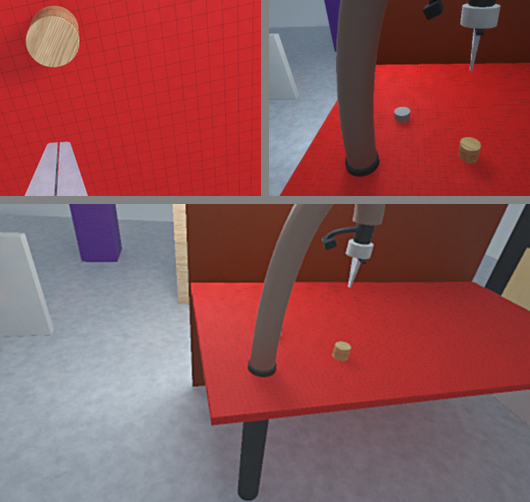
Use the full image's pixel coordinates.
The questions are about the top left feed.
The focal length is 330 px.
3D distance between point [220, 61] and the cylinder at [53, 37]:
20.4 cm
the cylinder at [53, 37] distance from lens:
31.6 cm
sensor-to-point [192, 114] distance:
44.0 cm
point [4, 180] depth from viewpoint:
44.4 cm
range to point [193, 66]:
40.7 cm
point [5, 17] camera depth:
34.3 cm
point [91, 143] depth:
43.7 cm
point [220, 61] z distance from camera:
40.9 cm
